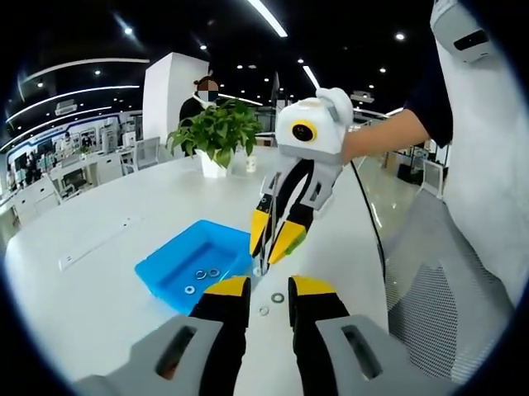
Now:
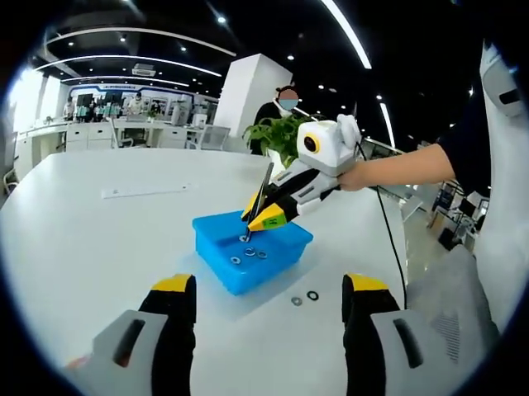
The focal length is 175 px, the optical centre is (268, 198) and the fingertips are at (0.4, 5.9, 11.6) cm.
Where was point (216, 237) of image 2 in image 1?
[164, 272]
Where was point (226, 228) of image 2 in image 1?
[175, 258]
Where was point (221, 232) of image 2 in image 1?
[170, 264]
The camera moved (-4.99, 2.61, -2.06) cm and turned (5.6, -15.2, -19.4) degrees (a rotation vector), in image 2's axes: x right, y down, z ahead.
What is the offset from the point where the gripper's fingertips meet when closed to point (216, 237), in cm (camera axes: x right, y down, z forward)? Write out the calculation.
Match in image 1: (164, 272)
Lens distortion: too large to triangulate
Depth by eye ≈ 28.2 cm
Right of the camera ≈ -8.8 cm
Down from the camera ≈ 6.5 cm
From the fingertips = (right, down, depth) - fingertips = (-8.8, 6.5, 28.2) - (0.4, 5.9, 11.6) = (-9.2, 0.6, 16.6) cm
Between the fingers? no
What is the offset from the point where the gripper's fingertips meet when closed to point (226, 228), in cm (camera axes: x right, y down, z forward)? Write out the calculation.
Match in image 1: (175, 258)
Lens distortion: too large to triangulate
Depth by eye ≈ 29.6 cm
Right of the camera ≈ -7.2 cm
Down from the camera ≈ 5.2 cm
From the fingertips = (right, down, depth) - fingertips = (-7.2, 5.2, 29.6) - (0.4, 5.9, 11.6) = (-7.6, -0.7, 18.0) cm
Between the fingers? no
